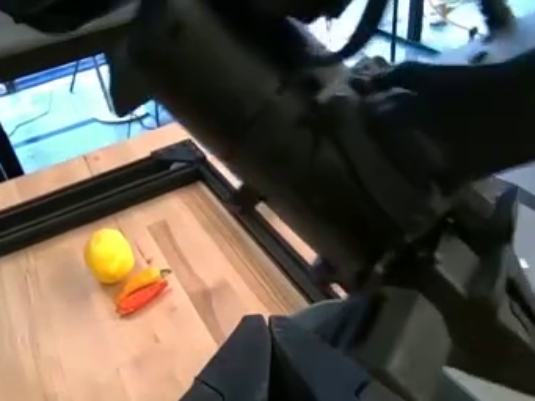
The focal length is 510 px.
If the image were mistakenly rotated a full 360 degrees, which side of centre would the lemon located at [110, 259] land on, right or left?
left
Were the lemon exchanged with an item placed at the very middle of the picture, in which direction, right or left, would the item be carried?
left
